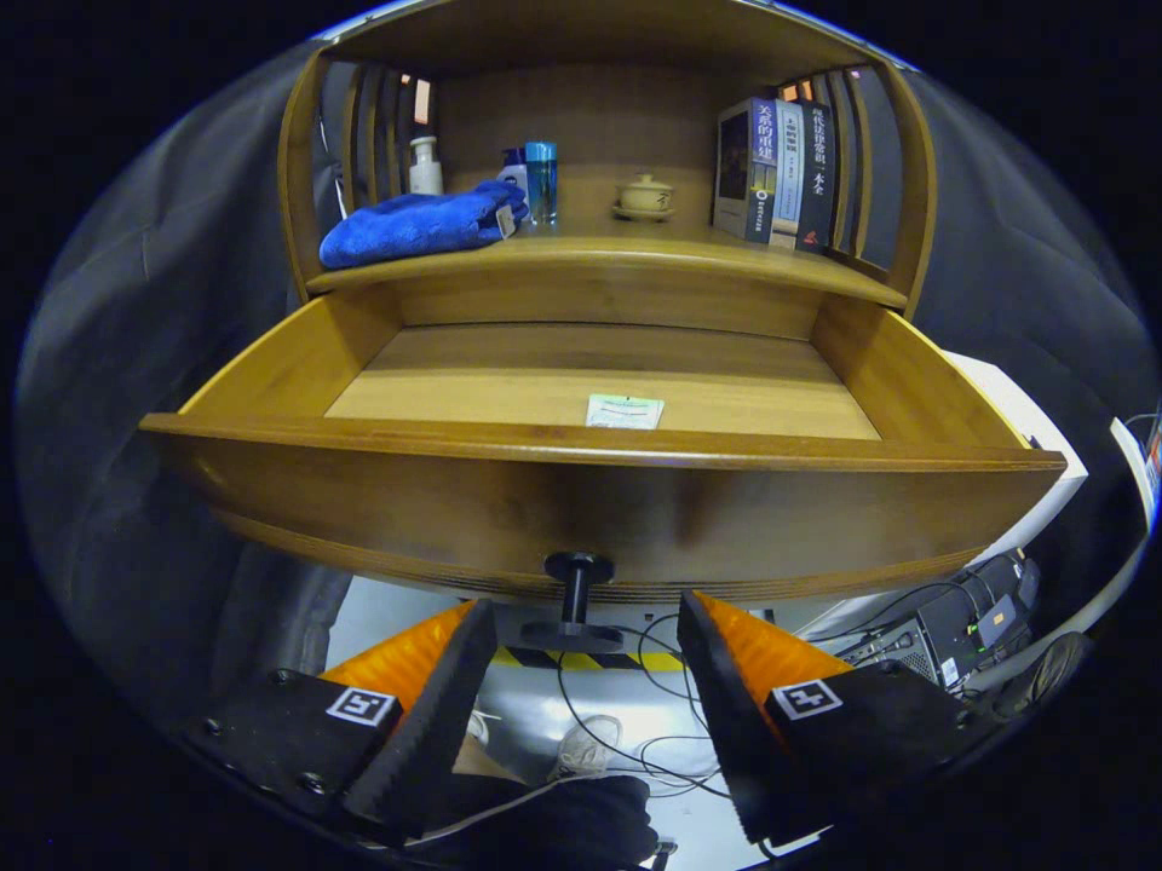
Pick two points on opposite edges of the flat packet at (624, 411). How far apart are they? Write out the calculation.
Real size ~ 5.5 cm
Endpoints: (587, 410), (662, 414)
Apparent size = sqrt((662 - 587)**2 + (414 - 410)**2) = 75 px
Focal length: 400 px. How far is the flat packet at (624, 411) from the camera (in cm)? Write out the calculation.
Distance from the camera = focal length * real size / apparent size = 400 * 5.5 / 75 = 29.3 cm
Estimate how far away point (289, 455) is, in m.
0.125
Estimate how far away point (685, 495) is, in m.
0.122
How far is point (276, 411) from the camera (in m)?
0.237
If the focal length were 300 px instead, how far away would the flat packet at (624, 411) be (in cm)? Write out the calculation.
Distance from the camera = focal length * real size / apparent size = 300 * 5.5 / 75 = 22.0 cm
